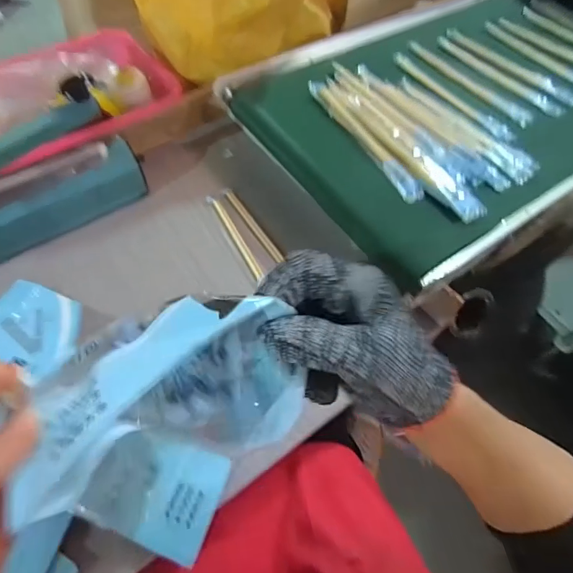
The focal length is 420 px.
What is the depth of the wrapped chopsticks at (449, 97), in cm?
63.1
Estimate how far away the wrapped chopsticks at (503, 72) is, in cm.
66.5
